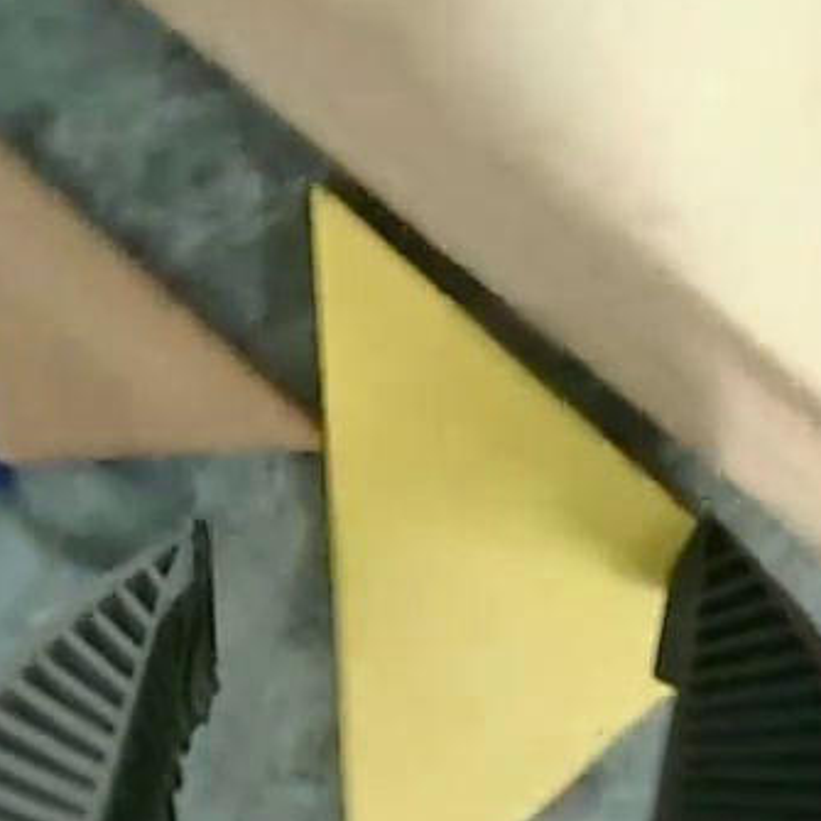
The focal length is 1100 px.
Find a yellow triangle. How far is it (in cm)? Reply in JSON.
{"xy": [506, 550], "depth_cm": 12.2}
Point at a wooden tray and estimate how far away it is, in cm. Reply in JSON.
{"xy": [658, 72], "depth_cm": 10.8}
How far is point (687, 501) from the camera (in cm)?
12.5
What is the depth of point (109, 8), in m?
0.11
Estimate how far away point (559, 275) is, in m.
0.11
